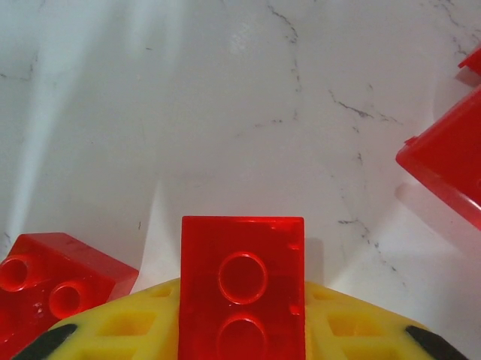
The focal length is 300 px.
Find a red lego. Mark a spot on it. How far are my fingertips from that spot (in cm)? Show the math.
Where the fingertips would meet: pixel (242, 296), depth ≈ 9.3 cm
Red lego: pixel (241, 311), depth ≈ 7.1 cm
Forward = object depth - fingertip depth = 7.1 - 9.3 = -2.2 cm
Right of the fingertips ≈ 0.0 cm
Down from the fingertips ≈ -0.5 cm
Distance = √(forward² + right² + down²) = √((-2.2)² + 0.0² + (-0.5)²) = 2.3 cm
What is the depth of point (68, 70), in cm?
11.0
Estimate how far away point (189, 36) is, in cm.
11.1
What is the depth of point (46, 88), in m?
0.110
